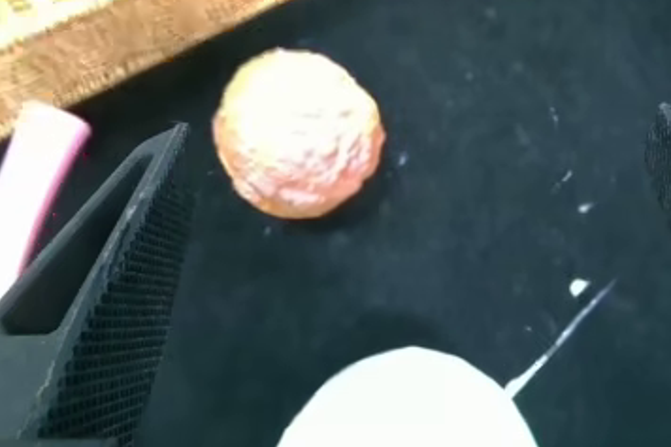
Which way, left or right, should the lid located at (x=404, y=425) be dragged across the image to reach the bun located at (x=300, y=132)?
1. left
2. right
1
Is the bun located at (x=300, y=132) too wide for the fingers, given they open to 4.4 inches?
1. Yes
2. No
2
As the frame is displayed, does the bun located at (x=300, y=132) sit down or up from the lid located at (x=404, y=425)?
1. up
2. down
1
